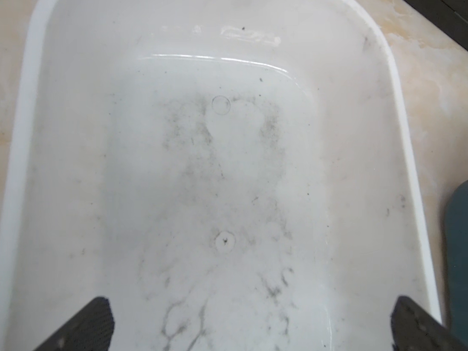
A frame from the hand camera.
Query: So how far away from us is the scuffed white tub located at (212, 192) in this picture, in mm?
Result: about 172 mm
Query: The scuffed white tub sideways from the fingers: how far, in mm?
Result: 25 mm to the left
